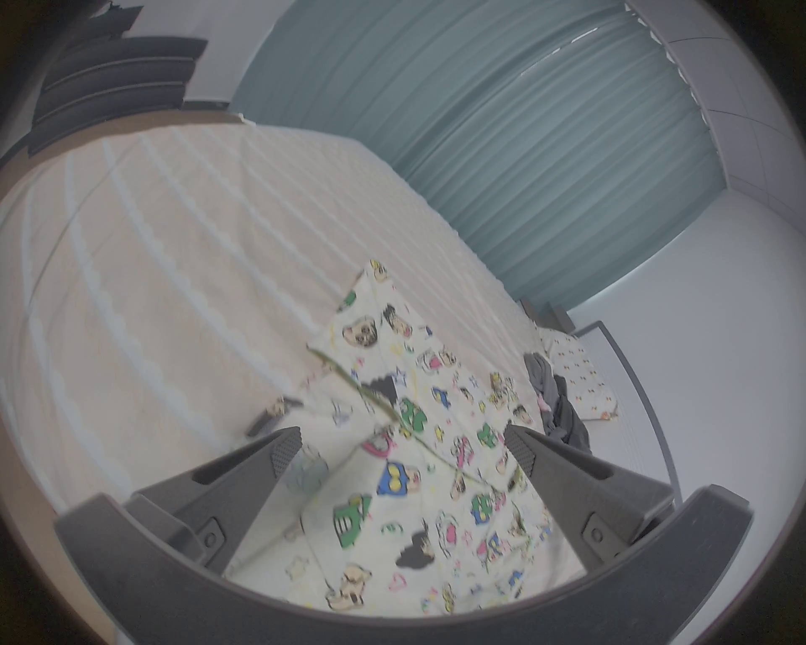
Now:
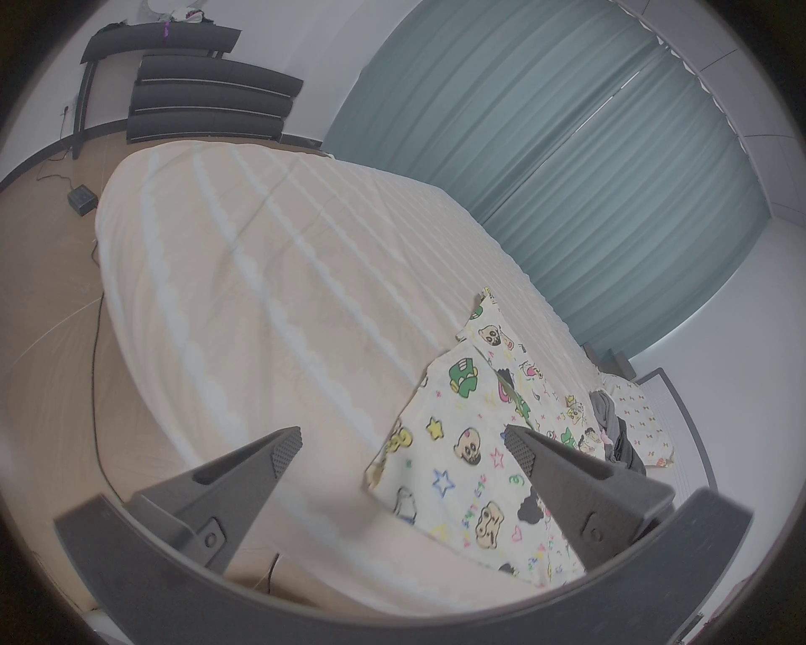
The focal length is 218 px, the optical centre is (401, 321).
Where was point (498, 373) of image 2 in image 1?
[369, 389]
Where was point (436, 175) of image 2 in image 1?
[355, 126]
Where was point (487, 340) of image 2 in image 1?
[355, 342]
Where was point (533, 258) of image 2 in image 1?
[465, 212]
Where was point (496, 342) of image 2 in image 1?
[371, 340]
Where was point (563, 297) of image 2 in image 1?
[498, 251]
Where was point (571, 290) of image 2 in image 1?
[506, 245]
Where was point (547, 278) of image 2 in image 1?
[480, 233]
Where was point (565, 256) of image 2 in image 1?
[499, 210]
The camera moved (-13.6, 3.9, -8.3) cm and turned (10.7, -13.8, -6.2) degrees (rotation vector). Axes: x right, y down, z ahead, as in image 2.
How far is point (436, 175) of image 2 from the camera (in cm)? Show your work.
Match in image 1: (355, 126)
Lens distortion: too large to triangulate
Depth ~ 141.9 cm
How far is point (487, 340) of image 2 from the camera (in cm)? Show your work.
Match in image 1: (355, 342)
Lens distortion: small
With the camera's turn undone = (355, 342) rotated by (-10.7, 13.8, 6.2) degrees = (403, 381)
Disparity in x = 403 - 487 = -84 px
Pixels from centre = 403 - 401 = 2 px
Depth = (focal length * move right - pixels from centre * move ahead) / disparity = (218 * (-13.6) - 2 * (-8.3)) / (-84) = (-2964.8 - (-16.6)) / (-84) = -2948.2 / (-84) = 35.1 cm
